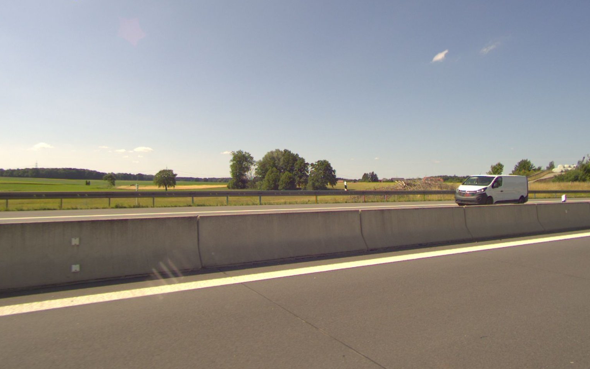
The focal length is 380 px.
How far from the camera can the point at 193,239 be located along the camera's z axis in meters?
6.05

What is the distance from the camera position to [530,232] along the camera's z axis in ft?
35.1

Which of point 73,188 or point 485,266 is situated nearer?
point 485,266

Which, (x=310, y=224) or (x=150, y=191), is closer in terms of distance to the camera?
(x=310, y=224)

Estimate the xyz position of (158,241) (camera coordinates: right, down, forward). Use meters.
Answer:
(-2.08, 0.83, 5.74)

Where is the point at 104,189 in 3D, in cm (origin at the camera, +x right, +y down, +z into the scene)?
(-885, 21, 1722)

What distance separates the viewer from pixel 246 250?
6433 mm

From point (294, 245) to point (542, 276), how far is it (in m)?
3.90

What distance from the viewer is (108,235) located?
5373mm

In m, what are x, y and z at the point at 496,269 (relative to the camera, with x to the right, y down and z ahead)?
(3.22, 1.31, 6.37)

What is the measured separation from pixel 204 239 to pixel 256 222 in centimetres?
99

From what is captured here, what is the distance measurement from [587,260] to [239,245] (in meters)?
6.32

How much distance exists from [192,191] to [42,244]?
14888mm

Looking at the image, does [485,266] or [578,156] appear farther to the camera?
[578,156]

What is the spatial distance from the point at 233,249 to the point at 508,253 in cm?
548

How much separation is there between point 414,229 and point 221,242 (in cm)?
472

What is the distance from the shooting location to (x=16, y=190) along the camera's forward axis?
15324 millimetres

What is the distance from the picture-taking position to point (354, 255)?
7122 mm

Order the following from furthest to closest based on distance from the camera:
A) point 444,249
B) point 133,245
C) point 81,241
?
point 444,249
point 133,245
point 81,241

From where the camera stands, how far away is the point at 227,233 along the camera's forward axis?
6.35m

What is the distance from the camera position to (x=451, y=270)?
6270mm

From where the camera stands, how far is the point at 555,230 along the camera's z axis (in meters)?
11.4

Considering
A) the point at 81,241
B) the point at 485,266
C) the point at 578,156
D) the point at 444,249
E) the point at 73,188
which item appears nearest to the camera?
the point at 81,241
